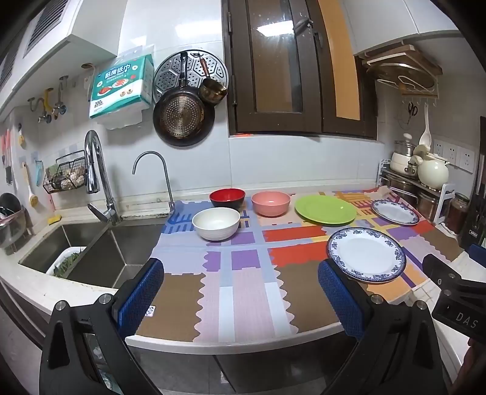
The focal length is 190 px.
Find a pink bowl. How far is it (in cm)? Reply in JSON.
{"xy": [269, 199], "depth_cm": 65.9}
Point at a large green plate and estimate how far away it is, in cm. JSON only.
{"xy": [321, 209], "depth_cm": 61.9}
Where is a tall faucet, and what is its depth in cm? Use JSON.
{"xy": [91, 140], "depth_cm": 39.5}
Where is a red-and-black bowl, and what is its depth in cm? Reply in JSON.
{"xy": [228, 195], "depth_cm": 67.9}
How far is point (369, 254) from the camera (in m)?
0.373
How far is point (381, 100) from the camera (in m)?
0.629
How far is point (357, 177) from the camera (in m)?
0.761
